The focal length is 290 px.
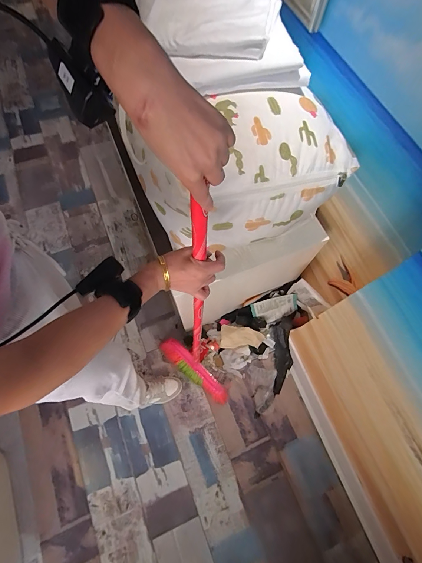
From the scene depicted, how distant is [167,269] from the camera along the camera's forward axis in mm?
431

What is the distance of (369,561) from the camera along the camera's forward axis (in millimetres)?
940

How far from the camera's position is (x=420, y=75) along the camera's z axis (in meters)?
0.556

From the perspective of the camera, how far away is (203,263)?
1.447ft

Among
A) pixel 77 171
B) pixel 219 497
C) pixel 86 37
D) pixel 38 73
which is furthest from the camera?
pixel 38 73

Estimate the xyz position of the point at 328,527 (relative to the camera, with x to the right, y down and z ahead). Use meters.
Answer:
(0.395, 0.830, 0.967)

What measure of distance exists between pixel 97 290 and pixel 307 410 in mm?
1006

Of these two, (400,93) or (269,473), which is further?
(269,473)

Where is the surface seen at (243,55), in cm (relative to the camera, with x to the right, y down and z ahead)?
(6.4, -44.0, 56.0)

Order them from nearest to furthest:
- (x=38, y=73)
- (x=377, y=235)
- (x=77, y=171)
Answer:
(x=377, y=235) → (x=77, y=171) → (x=38, y=73)

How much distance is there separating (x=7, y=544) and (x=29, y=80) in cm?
223.4

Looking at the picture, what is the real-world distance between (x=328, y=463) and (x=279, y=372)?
35.0 centimetres

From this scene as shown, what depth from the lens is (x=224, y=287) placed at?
1.112 meters

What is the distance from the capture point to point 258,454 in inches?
41.53

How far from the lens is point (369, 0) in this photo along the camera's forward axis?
1.972ft

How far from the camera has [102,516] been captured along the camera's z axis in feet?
3.171

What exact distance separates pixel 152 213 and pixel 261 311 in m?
0.587

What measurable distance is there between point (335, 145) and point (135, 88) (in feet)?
1.802

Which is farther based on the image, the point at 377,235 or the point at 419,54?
the point at 377,235

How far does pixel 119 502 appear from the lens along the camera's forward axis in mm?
983

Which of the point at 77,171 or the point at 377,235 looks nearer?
the point at 377,235

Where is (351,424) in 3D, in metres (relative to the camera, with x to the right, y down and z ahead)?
(0.423, 0.430, 0.866)

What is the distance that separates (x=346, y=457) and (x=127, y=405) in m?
0.753
